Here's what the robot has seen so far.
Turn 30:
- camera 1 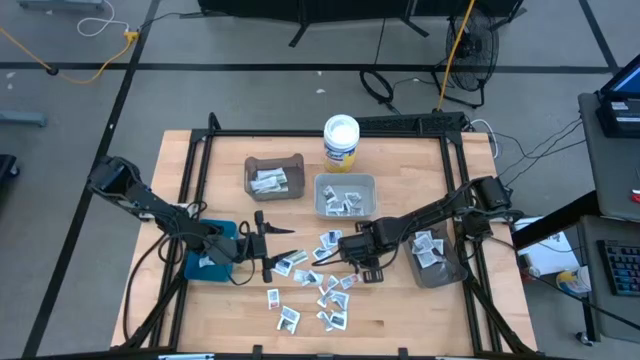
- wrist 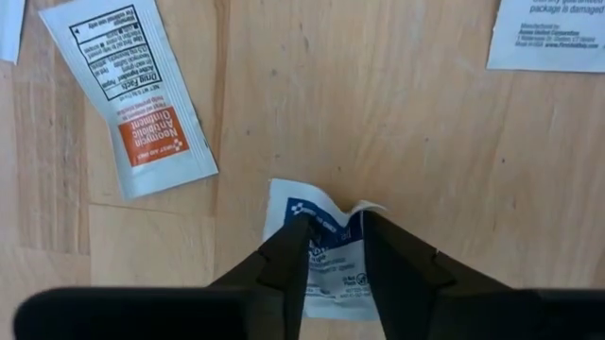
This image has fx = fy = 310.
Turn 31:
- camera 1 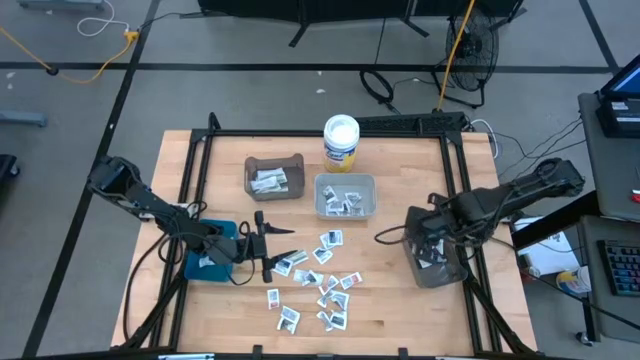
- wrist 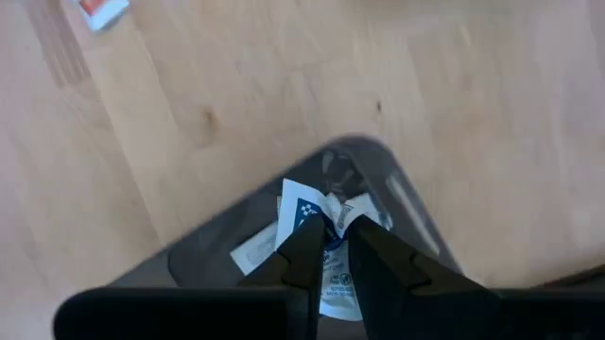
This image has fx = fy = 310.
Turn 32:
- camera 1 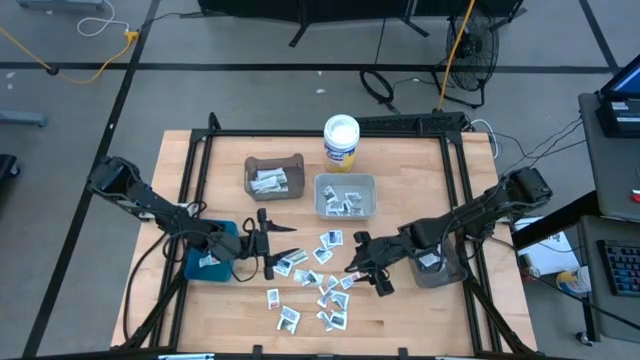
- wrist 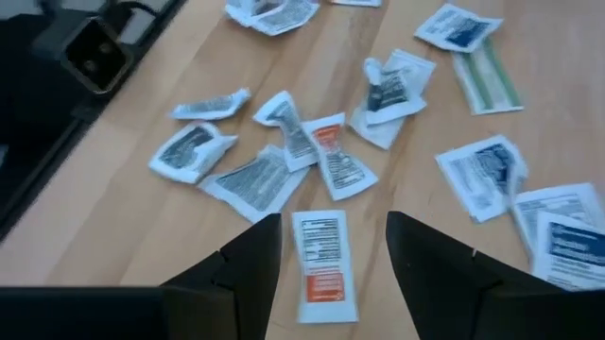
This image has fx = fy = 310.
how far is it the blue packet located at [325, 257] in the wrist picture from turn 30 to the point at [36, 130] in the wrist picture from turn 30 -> ~110 mm
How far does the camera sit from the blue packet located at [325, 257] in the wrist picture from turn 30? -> ~108 mm
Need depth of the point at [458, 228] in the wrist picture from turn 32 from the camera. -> ~182 mm
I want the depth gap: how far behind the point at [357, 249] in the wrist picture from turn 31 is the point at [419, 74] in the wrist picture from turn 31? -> ~144 mm
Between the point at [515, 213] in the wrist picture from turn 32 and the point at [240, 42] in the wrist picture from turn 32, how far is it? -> ~239 mm
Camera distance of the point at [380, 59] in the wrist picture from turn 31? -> ~231 mm
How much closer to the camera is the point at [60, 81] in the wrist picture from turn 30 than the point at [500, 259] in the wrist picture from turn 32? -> 71 mm
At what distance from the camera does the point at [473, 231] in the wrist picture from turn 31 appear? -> ~249 mm
